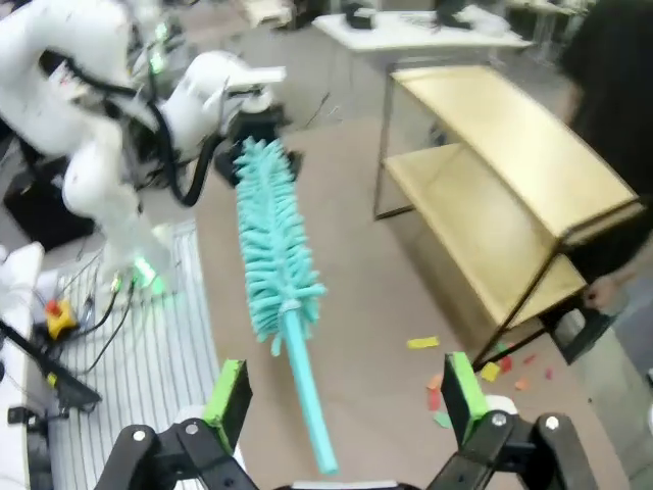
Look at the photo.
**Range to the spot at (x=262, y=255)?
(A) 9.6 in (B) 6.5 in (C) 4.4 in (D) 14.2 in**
(D) 14.2 in

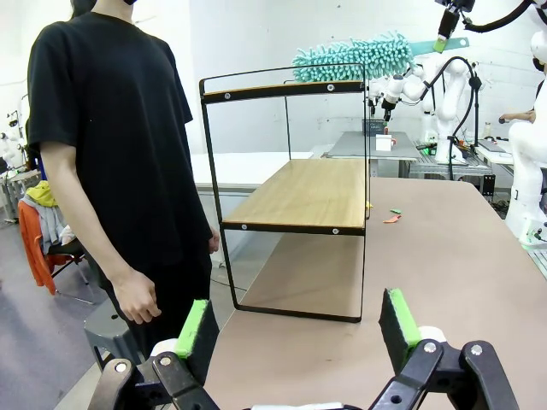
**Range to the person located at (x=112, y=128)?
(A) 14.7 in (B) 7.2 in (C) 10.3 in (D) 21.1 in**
(D) 21.1 in

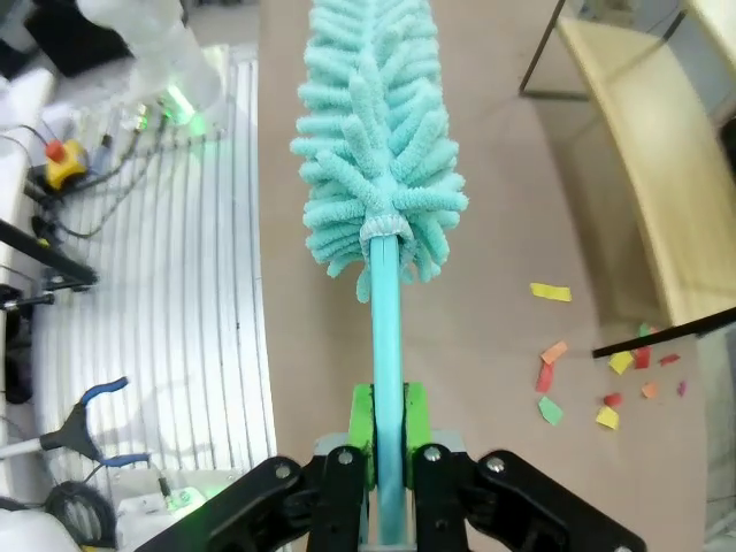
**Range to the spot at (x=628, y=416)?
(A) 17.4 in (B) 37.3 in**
(A) 17.4 in

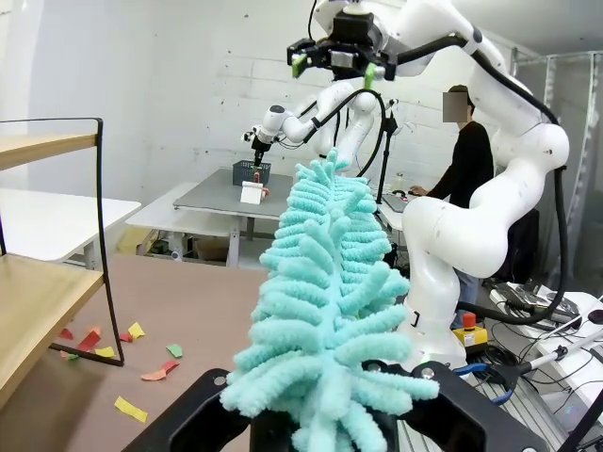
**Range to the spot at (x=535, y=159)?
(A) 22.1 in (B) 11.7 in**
(A) 22.1 in

